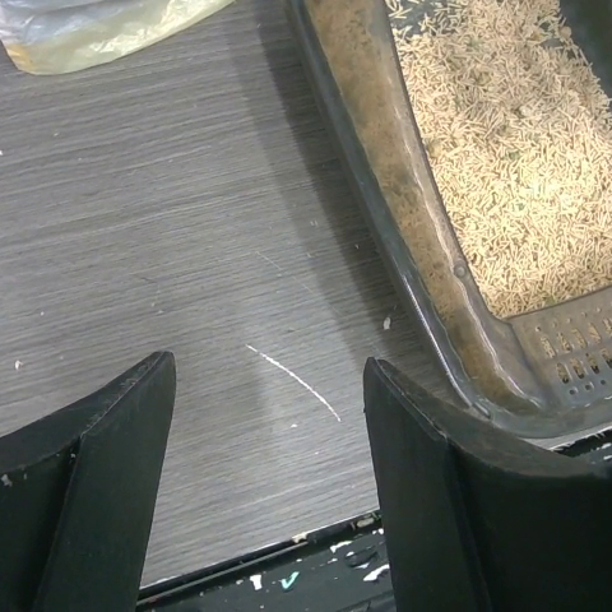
Suppose you drive the end effector forward by 30 millimetres. Would you still come up short of the litter box at x=564, y=370? Reply YES or NO.

YES

The litter box at x=564, y=370 sits on which side of the fingers, left or right? Tell me briefly.

Right!

